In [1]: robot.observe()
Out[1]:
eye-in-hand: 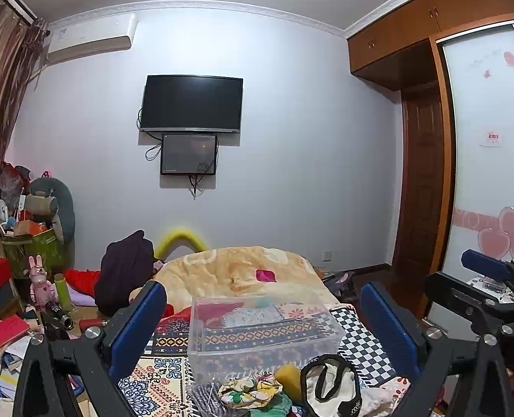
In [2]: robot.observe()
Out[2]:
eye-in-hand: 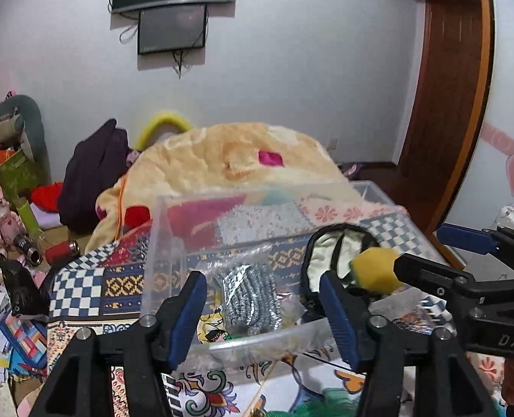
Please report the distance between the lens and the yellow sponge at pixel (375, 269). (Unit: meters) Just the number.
0.17
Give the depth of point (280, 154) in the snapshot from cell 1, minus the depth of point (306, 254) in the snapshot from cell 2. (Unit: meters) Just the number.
1.58
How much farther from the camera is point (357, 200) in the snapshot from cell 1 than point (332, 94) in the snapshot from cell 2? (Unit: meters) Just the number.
0.53
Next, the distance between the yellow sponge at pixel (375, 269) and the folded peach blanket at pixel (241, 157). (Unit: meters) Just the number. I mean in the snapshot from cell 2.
0.61
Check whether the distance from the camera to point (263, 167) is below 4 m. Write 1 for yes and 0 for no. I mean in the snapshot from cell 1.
1
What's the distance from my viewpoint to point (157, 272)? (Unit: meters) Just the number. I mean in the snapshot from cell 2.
0.17
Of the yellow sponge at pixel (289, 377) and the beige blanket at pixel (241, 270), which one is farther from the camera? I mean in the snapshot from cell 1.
beige blanket
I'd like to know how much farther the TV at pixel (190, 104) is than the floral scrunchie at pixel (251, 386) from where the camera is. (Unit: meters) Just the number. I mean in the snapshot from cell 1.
1.25
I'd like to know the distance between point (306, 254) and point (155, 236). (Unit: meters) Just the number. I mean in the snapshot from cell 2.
0.15
